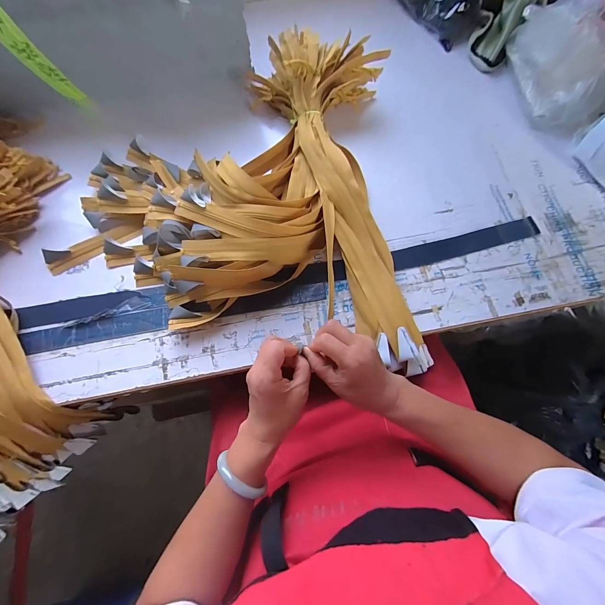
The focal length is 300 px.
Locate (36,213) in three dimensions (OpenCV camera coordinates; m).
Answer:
(-0.508, -0.169, 0.565)

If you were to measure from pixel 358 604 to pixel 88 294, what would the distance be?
0.568 metres

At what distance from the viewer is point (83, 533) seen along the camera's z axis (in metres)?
1.039

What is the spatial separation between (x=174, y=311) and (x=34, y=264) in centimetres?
29.4

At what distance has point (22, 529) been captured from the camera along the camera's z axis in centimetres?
104.6

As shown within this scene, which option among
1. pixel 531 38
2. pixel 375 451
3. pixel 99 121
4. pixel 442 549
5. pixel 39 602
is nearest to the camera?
pixel 442 549

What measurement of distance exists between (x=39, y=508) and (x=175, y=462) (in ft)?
1.675

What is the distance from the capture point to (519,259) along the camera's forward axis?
522 millimetres

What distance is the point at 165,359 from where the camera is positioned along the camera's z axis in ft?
1.591

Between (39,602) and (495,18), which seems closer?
(495,18)

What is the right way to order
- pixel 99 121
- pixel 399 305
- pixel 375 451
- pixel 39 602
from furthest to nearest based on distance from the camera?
pixel 39 602
pixel 99 121
pixel 399 305
pixel 375 451

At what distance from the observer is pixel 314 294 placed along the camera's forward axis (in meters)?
0.511

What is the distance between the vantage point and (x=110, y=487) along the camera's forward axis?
1.076 m

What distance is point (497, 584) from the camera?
0.652ft

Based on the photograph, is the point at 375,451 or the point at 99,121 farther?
the point at 99,121

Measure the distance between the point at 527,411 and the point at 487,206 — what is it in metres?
0.520

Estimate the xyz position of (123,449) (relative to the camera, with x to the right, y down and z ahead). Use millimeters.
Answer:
(-669, 548, 1106)

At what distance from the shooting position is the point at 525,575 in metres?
0.195

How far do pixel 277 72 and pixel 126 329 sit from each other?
58.7cm

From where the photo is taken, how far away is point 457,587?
8.08 inches

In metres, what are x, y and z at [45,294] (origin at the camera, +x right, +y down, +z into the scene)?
(-0.455, -0.014, 0.523)

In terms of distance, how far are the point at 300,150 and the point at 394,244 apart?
243 mm

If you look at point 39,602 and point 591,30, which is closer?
point 591,30
